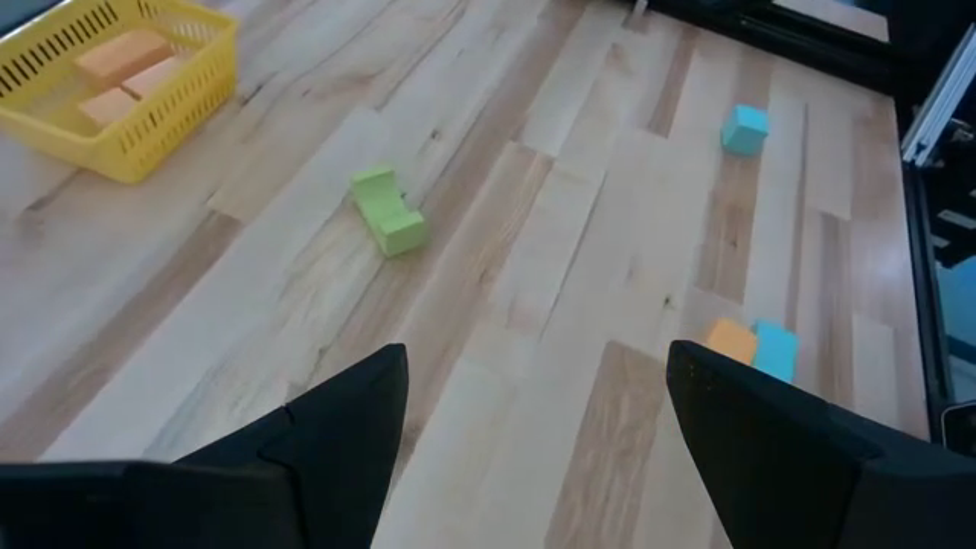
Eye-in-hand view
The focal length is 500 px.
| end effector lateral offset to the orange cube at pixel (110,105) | 28.1 centimetres to the left |
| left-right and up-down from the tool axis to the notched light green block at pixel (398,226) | 7.4 centimetres to the left, 2.5 centimetres down |
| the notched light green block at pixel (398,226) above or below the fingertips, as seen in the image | above |
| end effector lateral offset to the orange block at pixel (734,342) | 14.7 centimetres to the right |
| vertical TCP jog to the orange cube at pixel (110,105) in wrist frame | 5.3 centimetres up |
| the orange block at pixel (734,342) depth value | 32.2 centimetres |
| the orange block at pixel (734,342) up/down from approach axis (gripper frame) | 9.3 centimetres down |
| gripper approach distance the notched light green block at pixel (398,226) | 22.8 centimetres |
